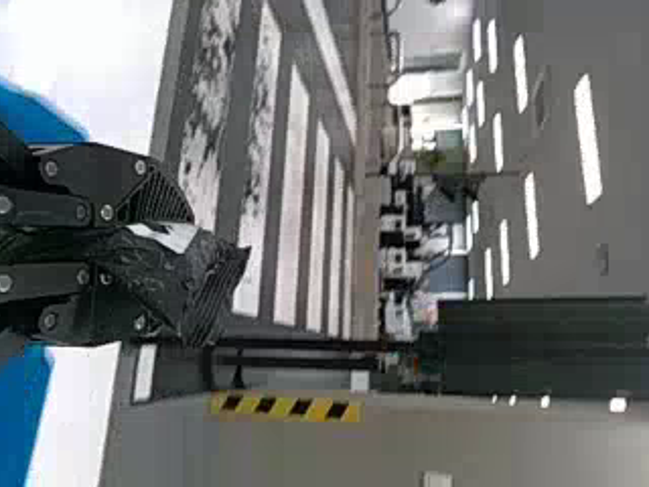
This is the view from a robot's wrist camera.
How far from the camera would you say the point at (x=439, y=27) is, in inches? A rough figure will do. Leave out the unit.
387
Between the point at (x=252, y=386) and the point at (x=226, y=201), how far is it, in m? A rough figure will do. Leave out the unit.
1.21
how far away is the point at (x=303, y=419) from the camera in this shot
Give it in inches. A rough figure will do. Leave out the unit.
87
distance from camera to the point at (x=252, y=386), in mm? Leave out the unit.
2864
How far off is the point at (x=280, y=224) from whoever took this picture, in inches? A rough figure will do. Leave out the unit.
137
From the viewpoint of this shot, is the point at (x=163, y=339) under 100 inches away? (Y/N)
Y.
